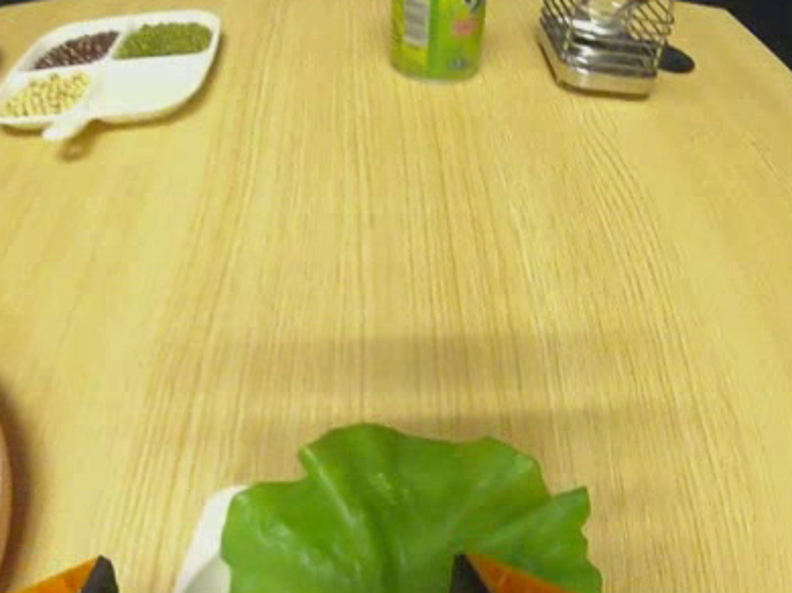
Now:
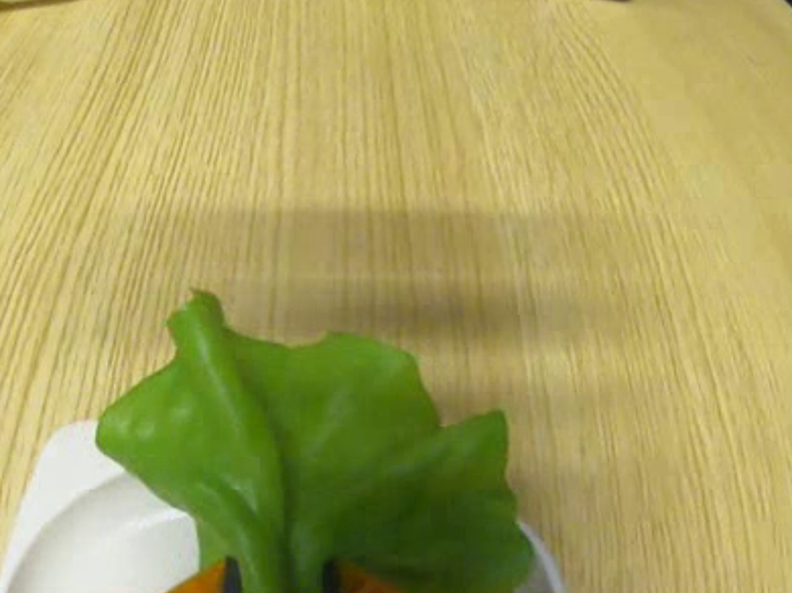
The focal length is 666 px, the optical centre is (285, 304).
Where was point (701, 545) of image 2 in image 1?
[693, 562]
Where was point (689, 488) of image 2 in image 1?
[683, 519]
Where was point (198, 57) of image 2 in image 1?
[286, 182]
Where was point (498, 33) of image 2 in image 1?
[533, 146]
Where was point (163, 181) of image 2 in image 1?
[271, 294]
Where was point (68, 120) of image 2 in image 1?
[185, 240]
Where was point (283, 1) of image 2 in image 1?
[351, 124]
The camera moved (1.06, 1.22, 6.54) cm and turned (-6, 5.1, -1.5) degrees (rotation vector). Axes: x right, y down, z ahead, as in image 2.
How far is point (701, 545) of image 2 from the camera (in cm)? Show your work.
In image 1: (693, 562)
Lens distortion: too large to triangulate
Estimated depth: about 14.9 cm
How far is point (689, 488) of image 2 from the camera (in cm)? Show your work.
In image 1: (683, 519)
Lens distortion: too large to triangulate
Estimated depth: about 16.0 cm
